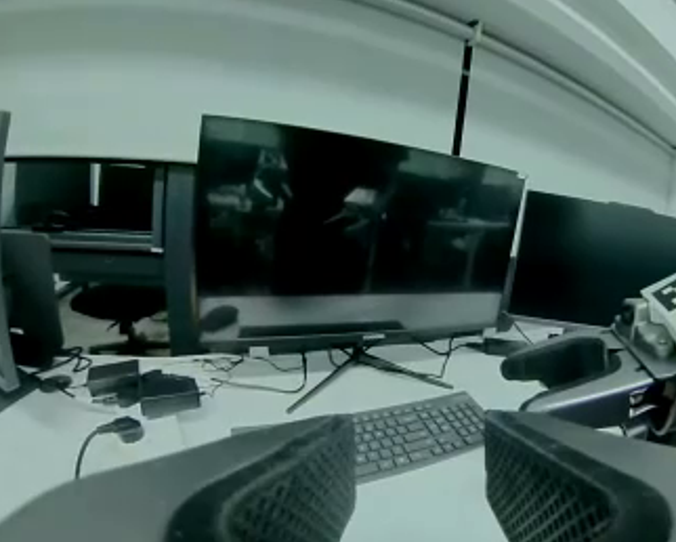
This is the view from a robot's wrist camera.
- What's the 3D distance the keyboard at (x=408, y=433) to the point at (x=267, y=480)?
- 44.9 cm
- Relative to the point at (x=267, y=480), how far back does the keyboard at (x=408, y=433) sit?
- 38.2 cm
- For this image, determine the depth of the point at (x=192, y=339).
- 98.3 cm
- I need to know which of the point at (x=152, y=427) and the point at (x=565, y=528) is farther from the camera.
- the point at (x=152, y=427)
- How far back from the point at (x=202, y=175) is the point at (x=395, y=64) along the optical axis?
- 41.5 cm
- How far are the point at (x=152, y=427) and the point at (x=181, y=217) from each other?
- 61.6 cm
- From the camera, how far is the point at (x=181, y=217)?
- 89.7 cm
